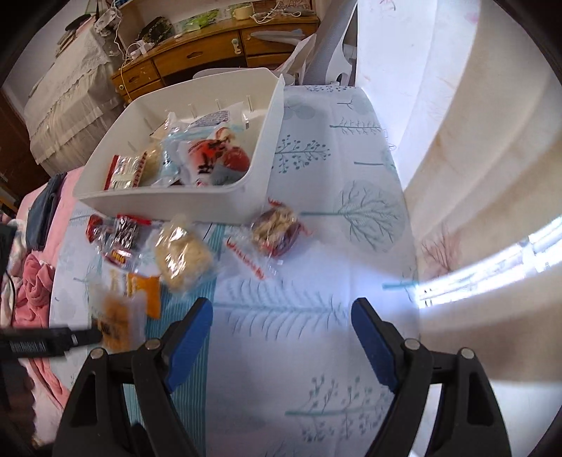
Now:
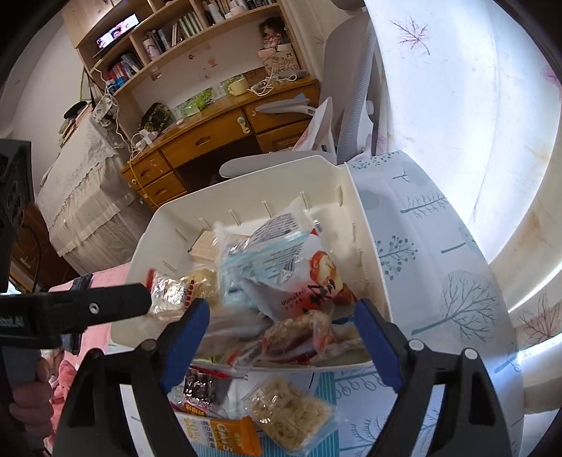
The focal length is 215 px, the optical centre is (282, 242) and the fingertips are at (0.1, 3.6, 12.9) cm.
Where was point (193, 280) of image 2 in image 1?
[145, 152]
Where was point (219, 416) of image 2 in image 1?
[135, 265]
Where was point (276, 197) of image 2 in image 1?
[228, 98]
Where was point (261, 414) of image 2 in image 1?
[161, 256]
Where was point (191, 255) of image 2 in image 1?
[151, 137]
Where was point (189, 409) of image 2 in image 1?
[115, 256]
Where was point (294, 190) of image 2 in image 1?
[242, 93]
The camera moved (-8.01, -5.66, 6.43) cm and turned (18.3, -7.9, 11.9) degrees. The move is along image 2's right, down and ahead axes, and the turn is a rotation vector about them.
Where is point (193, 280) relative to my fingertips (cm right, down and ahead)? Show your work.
In image 1: (145, 152)
Lens distortion: too large to triangulate
Estimated depth ~ 26.8 cm
Right of the camera ~ -12.0 cm
Down from the camera ~ 5.1 cm
From the fingertips = (right, down, depth) - fingertips = (-12.0, 5.1, 26.8) - (0.1, 3.6, 12.9) = (-12.1, 1.5, 13.9) cm
Is that point where the fingertips would close? no
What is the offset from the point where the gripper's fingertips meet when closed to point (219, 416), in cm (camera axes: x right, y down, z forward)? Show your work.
In image 1: (135, 265)
Lens distortion: too large to triangulate
Estimated depth ~ 18.2 cm
Right of the camera ~ -7.3 cm
Down from the camera ~ 20.4 cm
From the fingertips = (right, down, depth) - fingertips = (-7.3, 20.4, 18.2) - (0.1, 3.6, 12.9) = (-7.4, 16.8, 5.3) cm
Is that point where the fingertips would close? no
